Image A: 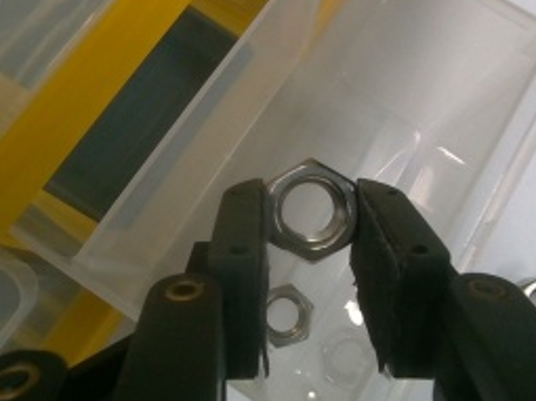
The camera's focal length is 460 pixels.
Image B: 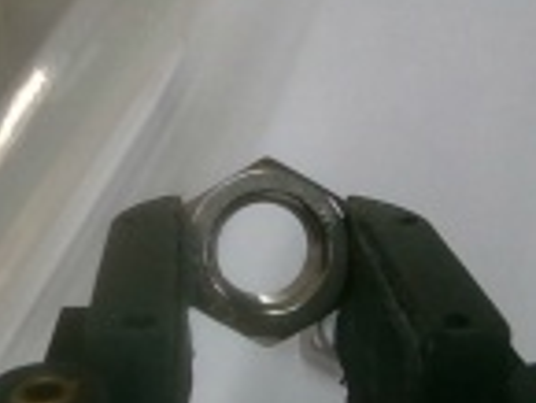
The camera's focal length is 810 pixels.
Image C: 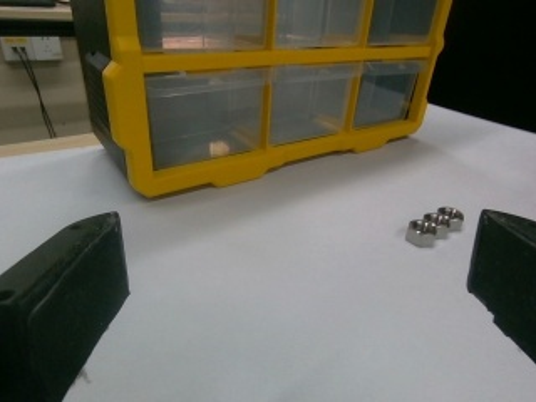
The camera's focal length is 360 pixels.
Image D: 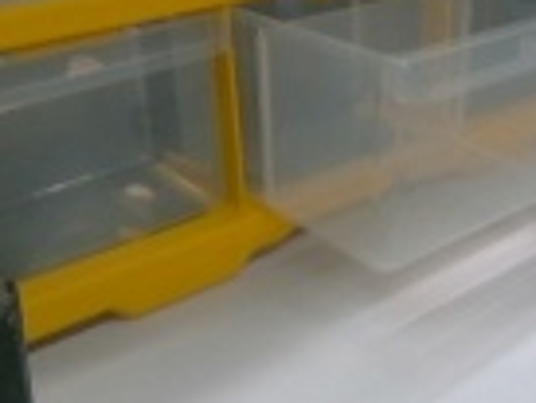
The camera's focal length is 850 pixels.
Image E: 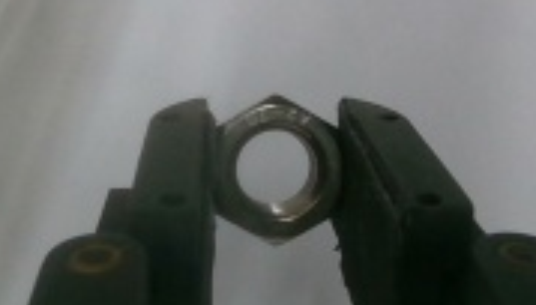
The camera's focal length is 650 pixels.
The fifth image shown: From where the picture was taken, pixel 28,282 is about 139 mm away.
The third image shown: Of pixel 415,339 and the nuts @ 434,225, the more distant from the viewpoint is the nuts @ 434,225.
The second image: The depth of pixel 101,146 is 239 mm.
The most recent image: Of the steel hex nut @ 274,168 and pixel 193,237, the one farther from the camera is the steel hex nut @ 274,168.
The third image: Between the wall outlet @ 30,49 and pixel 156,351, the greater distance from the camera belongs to the wall outlet @ 30,49.
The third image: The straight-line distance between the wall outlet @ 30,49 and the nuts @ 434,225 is 1285 mm.
